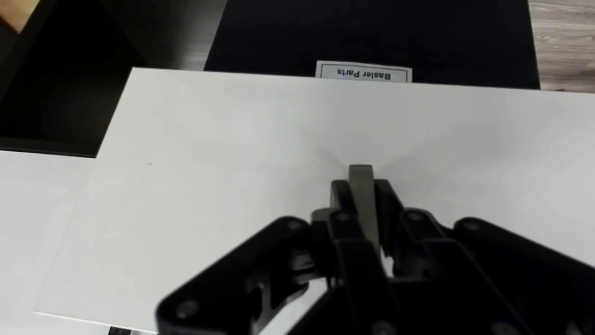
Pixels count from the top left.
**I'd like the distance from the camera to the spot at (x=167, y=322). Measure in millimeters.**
I'd say 77 mm.

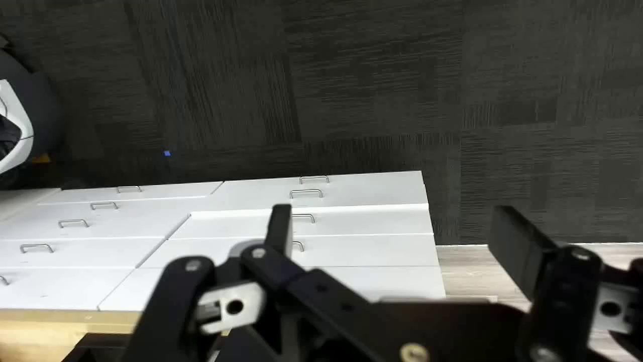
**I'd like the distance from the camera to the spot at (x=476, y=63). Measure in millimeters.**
I'd say 1304 mm.

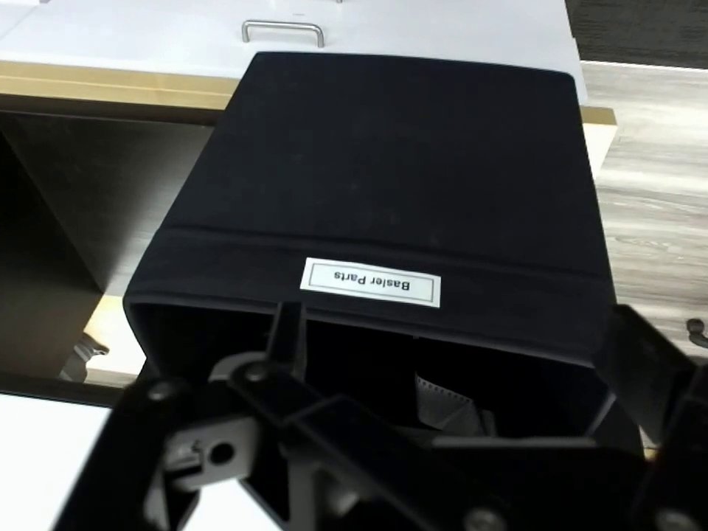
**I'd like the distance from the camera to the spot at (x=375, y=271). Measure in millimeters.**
I'd say 354 mm.

